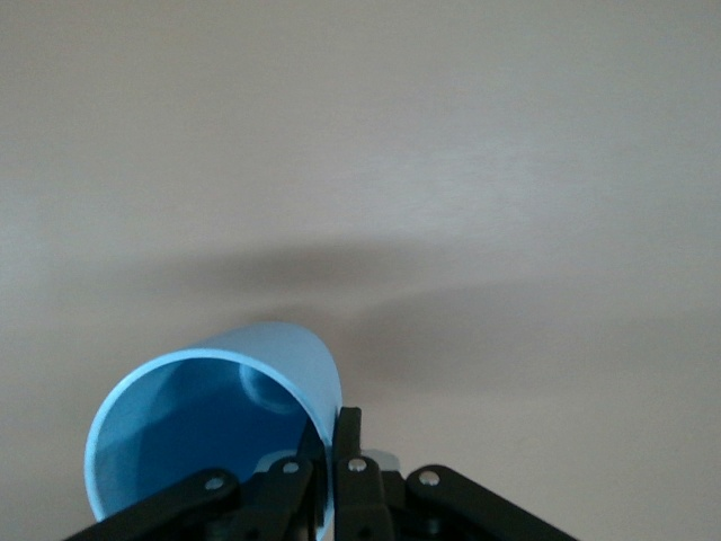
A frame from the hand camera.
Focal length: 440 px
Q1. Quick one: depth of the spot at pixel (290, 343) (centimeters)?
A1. 20.8

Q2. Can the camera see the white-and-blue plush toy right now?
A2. no

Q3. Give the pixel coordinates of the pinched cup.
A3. (227, 418)

